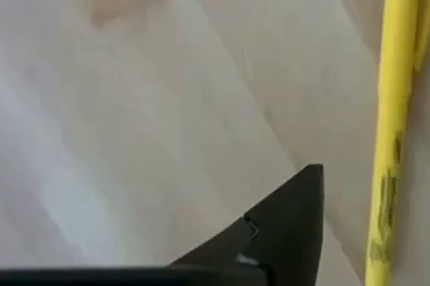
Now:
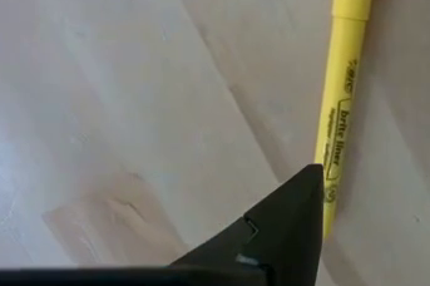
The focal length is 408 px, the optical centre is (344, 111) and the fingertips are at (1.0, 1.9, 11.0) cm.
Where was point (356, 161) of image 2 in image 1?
[407, 222]
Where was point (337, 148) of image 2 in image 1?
[389, 210]
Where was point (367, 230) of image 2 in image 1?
out of view
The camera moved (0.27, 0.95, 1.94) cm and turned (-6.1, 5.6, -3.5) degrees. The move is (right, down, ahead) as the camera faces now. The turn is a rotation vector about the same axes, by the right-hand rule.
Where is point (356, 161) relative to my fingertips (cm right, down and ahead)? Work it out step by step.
In image 1: (407, 222)
Lens distortion: small
Corrected for the turn = (407, 222) rotated by (6.1, -5.6, 3.5) degrees = (360, 178)
Disparity in y = 178 - 161 = 17 px
Pixels from centre = 178 - 111 = 67 px
Depth = (focal length × move down - pixels from centre × move ahead) / disparity = (408 × 0.95 - 67 × 1.94) / 17 = (387.6 - 129.98) / 17 = 257.62 / 17 = 15.2 cm
Right of the camera = (x - centre x) × depth / focal length = (356 - 344) × 15.2 / 408 = 0.4 cm
Down from the camera = (y - centre y) × depth / focal length = (161 - 111) × 15.2 / 408 = 1.9 cm
From the fingertips = (right, down, depth) - fingertips = (0.4, 1.9, 15.2) - (1.0, 1.9, 11.0) = (-0.6, 0.0, 4.2) cm
Between the fingers? no
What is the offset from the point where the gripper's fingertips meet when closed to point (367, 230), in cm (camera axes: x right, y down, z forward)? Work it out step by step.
In image 1: out of view, so can't triangulate
Depth by eye ≈ 16.3 cm
Right of the camera = (x - centre x) × depth / focal length = (367 - 344) × 16.3 / 408 = 0.9 cm
Down from the camera = (y - centre y) × depth / focal length = (230 - 111) × 16.3 / 408 = 4.8 cm
From the fingertips = (right, down, depth) - fingertips = (0.9, 4.8, 16.3) - (1.0, 1.9, 11.0) = (-0.1, 2.9, 5.3) cm
Between the fingers? no
